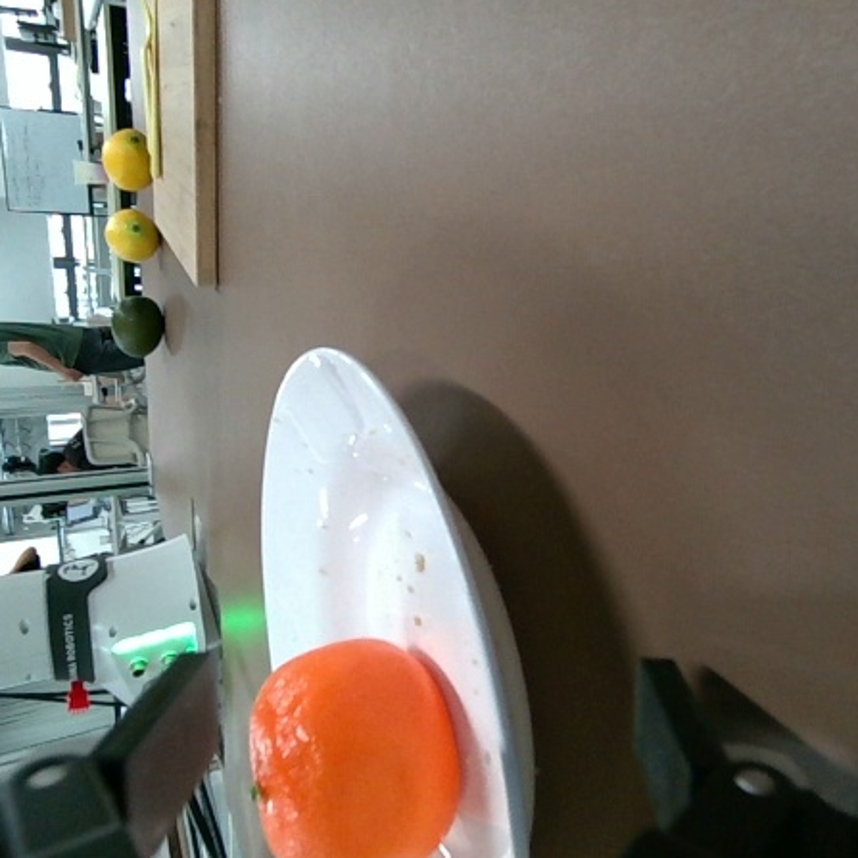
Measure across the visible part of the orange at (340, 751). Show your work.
Actual size ≈ 6.3 cm
Opposite edges: (250, 751), (457, 751)
Apparent size = 457 − 250 = 207 px
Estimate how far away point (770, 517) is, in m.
0.119
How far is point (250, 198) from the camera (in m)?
0.453
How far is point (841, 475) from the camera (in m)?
0.107
